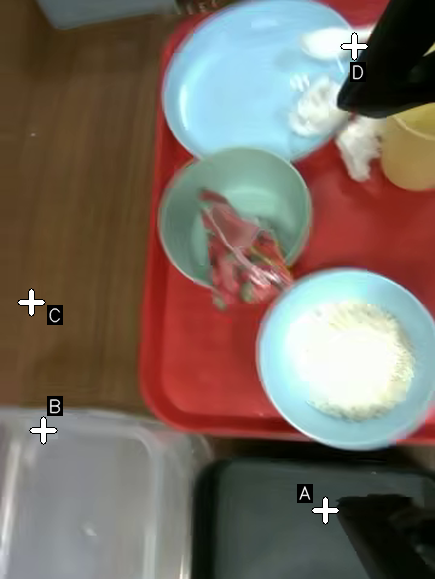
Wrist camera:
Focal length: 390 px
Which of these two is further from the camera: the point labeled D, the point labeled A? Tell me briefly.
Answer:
the point labeled D
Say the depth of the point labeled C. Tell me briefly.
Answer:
It's about 38.0 cm away.
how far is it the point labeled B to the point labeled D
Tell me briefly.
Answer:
Around 43.4 cm, point to point.
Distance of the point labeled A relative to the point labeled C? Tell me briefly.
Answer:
~31.6 cm
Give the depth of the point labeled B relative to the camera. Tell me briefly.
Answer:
Roughly 34.4 cm.
